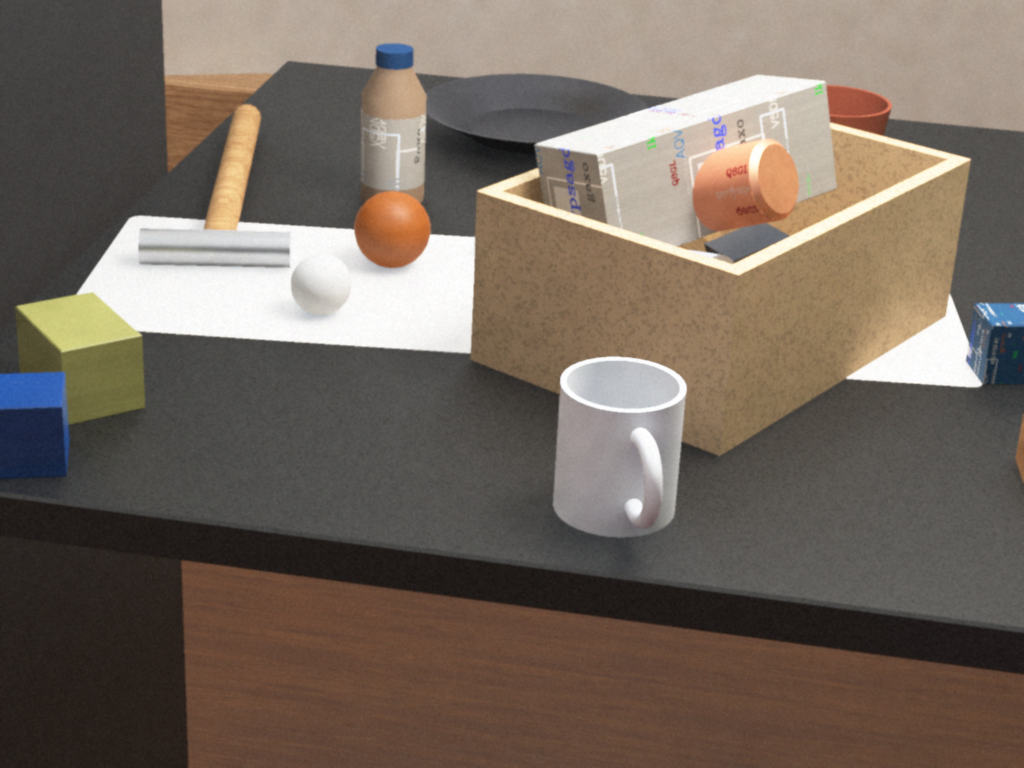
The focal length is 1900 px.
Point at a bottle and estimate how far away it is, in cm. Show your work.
Location: (393, 126)
Edges: (361, 122), (425, 123)
Apparent size = sqrt((425 - 361)^2 + (123 - 122)^2) = 64 px
True size ≈ 5.1 cm
Distance = focal length * true size / apparent size = 1900 * 5.1 / 64 = 151.4 cm
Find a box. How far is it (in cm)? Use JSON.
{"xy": [671, 149], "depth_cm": 121.8}
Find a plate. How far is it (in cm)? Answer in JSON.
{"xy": [526, 108], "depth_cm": 178.0}
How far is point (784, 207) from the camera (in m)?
1.223
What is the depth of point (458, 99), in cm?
176.0
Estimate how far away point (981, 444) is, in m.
1.200
